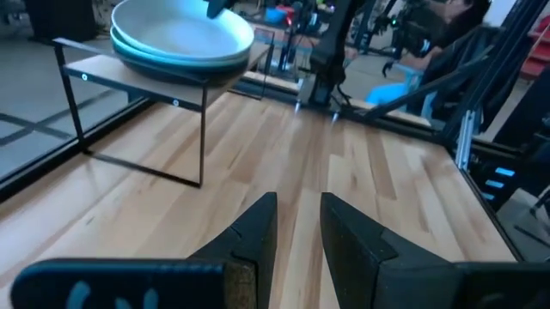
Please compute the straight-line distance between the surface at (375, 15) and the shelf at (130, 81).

213.6 cm or so.

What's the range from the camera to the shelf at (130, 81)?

36.2 cm from the camera.

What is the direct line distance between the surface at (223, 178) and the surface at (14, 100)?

They're about 251.3 cm apart.

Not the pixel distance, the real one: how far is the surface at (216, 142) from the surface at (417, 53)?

I get 158.6 cm.

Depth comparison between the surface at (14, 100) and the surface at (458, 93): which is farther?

The surface at (14, 100) is more distant.

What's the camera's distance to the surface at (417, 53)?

About 166.4 cm.

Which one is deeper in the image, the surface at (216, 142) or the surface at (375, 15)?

The more distant is the surface at (375, 15).

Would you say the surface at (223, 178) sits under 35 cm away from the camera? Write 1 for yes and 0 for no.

0

